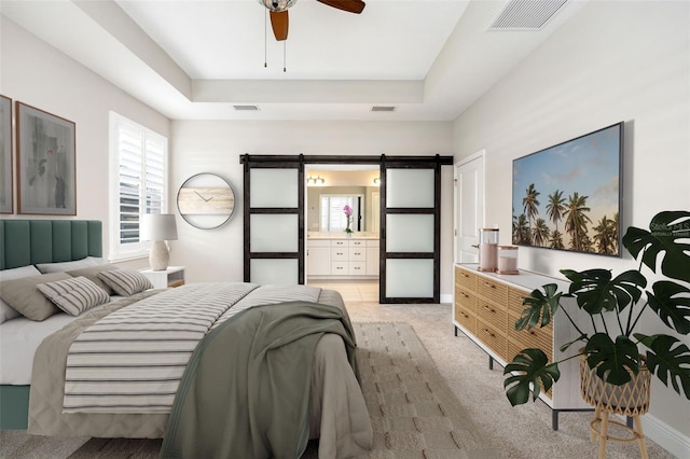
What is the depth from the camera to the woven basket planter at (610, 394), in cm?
168.1
